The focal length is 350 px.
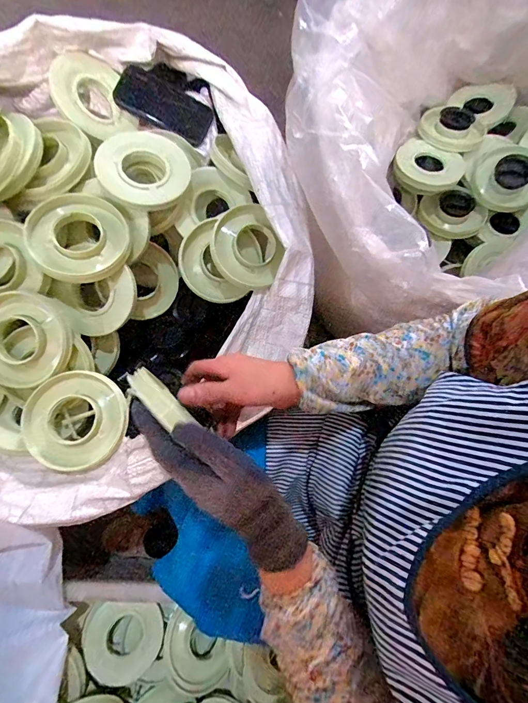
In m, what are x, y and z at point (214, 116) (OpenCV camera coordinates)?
(-0.087, -0.416, 0.612)

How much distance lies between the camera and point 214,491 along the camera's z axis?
0.294m

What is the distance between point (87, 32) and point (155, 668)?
108.5 cm

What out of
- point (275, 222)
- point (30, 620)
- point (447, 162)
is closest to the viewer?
point (275, 222)

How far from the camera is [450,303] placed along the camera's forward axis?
0.408 m

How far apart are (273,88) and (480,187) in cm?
180.2

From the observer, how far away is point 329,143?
451mm

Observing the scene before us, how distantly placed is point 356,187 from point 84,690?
2.893 feet

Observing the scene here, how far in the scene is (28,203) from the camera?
19.61 inches

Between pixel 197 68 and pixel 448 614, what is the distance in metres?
0.760

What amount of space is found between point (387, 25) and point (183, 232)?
1.630ft

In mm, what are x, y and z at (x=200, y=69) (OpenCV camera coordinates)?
(-105, -466, 570)

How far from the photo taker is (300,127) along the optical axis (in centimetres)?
49.6

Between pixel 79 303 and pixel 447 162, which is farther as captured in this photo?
pixel 447 162

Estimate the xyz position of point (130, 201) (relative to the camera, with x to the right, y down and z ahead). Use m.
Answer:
(-0.189, -0.214, 0.491)

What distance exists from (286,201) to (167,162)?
190 millimetres

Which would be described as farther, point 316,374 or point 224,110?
point 224,110

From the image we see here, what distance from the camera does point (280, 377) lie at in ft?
1.159

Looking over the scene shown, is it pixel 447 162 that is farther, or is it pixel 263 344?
pixel 447 162

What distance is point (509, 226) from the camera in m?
0.724

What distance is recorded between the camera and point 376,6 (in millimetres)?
559

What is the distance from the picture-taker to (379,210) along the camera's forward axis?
1.327 feet

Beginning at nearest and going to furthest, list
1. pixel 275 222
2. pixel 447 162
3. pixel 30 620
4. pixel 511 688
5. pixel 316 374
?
pixel 511 688
pixel 316 374
pixel 275 222
pixel 30 620
pixel 447 162
